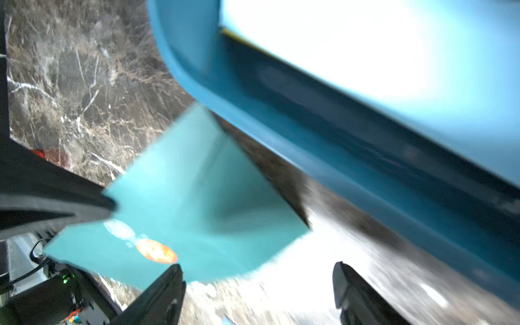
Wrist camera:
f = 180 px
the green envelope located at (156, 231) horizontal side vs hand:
Left.
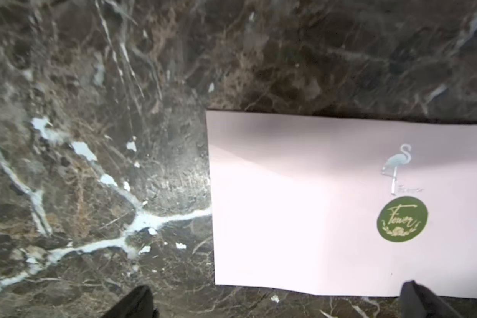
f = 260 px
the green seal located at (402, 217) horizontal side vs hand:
Right.
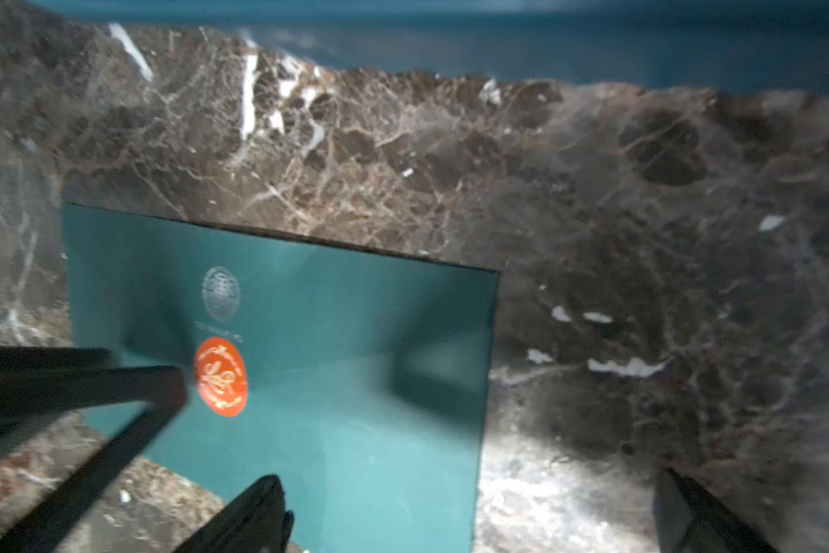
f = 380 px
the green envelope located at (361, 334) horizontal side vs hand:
Left.
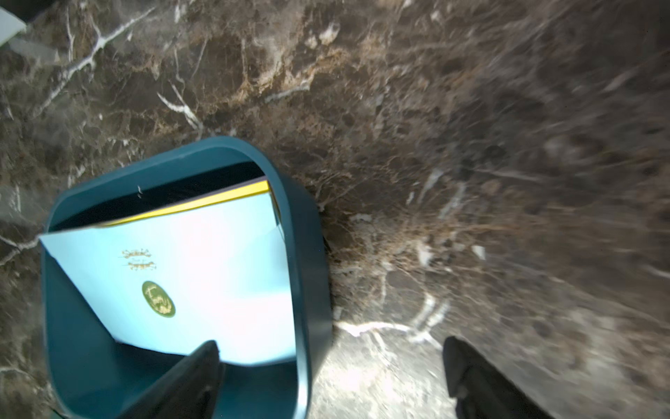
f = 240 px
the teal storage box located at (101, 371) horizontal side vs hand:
Left.
